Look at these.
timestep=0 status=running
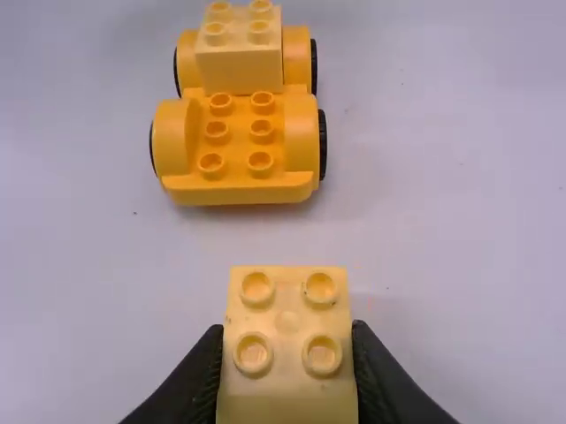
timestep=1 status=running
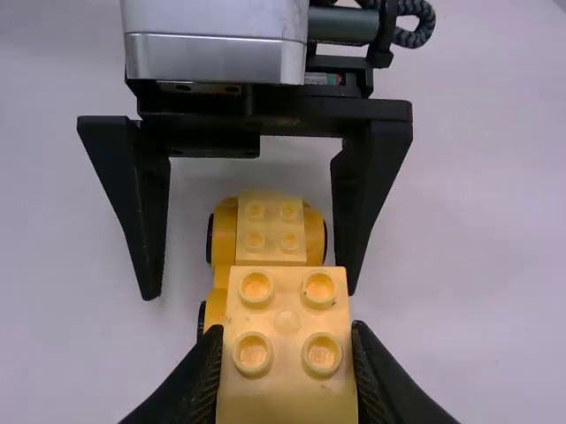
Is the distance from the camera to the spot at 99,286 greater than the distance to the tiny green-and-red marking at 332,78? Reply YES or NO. YES
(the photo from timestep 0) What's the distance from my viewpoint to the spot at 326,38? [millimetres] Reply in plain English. The spot at 326,38 sits about 200 millimeters away.
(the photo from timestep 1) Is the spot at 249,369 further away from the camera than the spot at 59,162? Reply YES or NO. NO
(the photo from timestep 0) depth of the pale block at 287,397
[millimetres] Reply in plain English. Around 77 millimeters.
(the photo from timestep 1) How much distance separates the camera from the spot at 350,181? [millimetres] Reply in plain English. Depth: 159 millimeters.
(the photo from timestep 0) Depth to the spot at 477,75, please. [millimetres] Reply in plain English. 176 millimeters.
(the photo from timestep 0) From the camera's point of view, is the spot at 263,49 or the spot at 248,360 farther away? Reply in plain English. The spot at 263,49.
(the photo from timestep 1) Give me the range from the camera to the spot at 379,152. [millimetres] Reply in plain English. The depth is 140 millimeters.
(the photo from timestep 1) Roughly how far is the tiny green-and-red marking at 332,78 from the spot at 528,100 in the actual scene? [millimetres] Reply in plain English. Roughly 280 millimeters.
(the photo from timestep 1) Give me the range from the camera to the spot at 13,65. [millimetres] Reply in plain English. Its depth is about 255 millimeters.
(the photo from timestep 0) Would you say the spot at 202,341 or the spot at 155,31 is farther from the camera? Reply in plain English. I'd go with the spot at 155,31.
